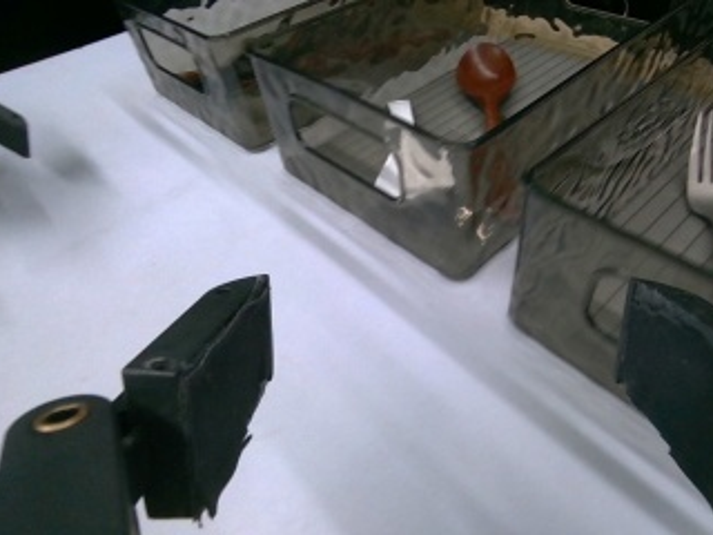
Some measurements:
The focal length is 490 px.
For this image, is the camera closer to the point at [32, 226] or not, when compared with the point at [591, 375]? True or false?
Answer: False
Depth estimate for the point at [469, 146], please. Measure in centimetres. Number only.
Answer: 17.3
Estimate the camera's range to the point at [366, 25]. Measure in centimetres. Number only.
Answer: 31.3
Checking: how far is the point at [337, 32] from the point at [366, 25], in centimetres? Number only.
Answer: 2.2
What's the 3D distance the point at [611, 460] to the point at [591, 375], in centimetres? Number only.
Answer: 3.2
